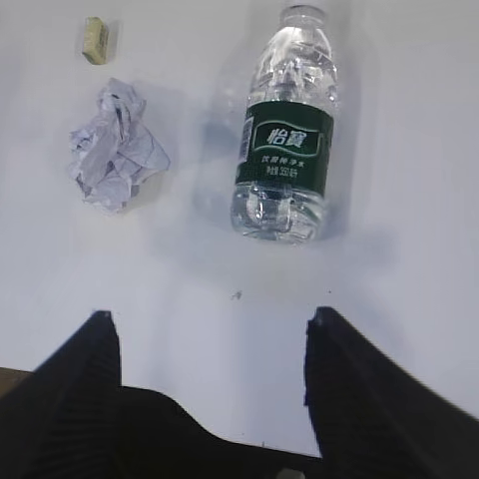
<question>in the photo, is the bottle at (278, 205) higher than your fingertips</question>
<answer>Yes</answer>
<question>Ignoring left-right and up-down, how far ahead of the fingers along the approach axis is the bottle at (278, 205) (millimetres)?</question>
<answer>179mm</answer>
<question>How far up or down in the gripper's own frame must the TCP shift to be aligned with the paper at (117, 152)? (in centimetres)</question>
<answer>2.9cm down</answer>
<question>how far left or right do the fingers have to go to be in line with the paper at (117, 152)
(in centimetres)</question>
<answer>6.2cm to the left</answer>
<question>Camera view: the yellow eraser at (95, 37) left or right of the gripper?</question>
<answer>Left</answer>
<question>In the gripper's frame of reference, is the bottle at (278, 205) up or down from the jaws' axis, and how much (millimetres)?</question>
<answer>43mm down</answer>
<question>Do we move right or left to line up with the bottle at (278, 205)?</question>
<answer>Right</answer>
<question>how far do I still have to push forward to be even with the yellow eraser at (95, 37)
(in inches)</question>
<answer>13.2in</answer>
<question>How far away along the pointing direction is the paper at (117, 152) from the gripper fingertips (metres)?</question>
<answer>0.248m</answer>
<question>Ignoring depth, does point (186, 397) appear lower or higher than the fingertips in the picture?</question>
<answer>Lower</answer>
